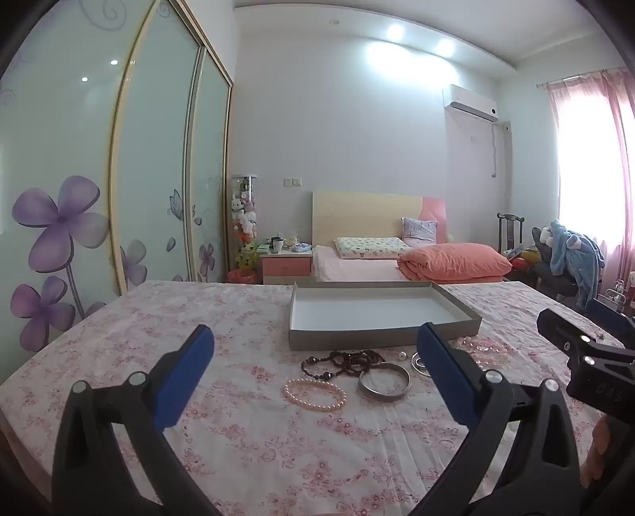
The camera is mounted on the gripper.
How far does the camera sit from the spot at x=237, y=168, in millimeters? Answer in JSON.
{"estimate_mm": 2243}

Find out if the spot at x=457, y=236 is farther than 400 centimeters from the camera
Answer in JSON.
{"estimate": false}

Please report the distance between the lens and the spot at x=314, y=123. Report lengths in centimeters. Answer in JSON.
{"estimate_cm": 218.7}

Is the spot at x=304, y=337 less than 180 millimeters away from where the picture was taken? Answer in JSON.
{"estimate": false}

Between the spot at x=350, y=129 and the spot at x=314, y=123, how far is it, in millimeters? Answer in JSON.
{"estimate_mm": 371}

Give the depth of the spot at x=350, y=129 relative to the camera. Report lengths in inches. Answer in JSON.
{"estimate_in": 87.4}

